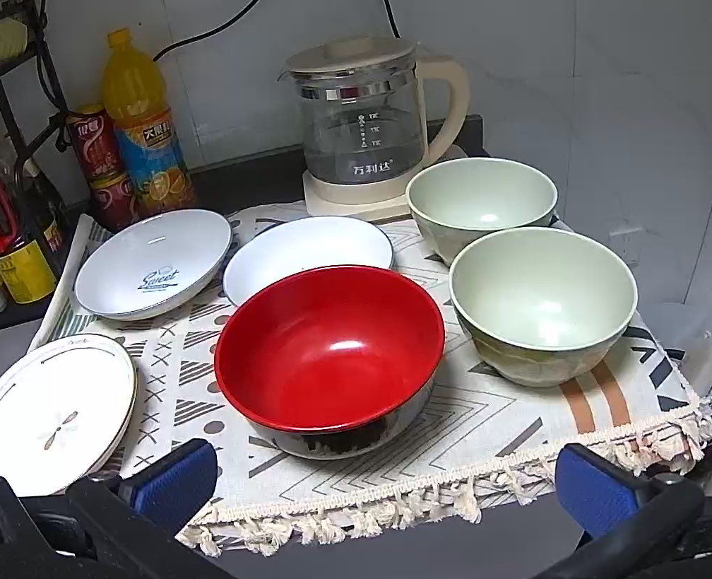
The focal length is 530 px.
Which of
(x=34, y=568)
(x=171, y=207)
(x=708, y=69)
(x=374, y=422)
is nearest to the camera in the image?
(x=34, y=568)

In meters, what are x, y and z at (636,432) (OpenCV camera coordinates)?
(0.226, 0.113, 0.371)

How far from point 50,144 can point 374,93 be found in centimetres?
46.5

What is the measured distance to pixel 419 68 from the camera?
0.583 meters

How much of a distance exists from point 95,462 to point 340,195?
0.406m

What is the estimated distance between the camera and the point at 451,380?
1.411 ft

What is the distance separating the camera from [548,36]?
0.708 m

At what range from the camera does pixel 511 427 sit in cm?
38.6

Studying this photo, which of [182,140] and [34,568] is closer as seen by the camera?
[34,568]

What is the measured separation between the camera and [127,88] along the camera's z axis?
1.915ft

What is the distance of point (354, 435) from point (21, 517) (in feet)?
0.883

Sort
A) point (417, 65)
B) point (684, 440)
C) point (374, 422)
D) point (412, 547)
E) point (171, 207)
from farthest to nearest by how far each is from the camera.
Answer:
point (171, 207) > point (417, 65) > point (412, 547) > point (684, 440) > point (374, 422)

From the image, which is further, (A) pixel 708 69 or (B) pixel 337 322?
(A) pixel 708 69

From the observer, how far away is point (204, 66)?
2.199 ft

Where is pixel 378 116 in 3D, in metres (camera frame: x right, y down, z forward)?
(0.024, -0.192, 0.564)

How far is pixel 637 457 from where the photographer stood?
369 mm

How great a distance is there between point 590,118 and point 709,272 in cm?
51.6

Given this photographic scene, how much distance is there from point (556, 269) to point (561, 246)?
2.2 centimetres

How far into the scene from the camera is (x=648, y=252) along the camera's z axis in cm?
100.5

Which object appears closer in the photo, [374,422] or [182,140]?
[374,422]

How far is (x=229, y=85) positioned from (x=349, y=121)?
0.773ft

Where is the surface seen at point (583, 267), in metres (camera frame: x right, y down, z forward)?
(0.201, -0.021, 0.435)

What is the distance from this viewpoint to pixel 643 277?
1043 mm
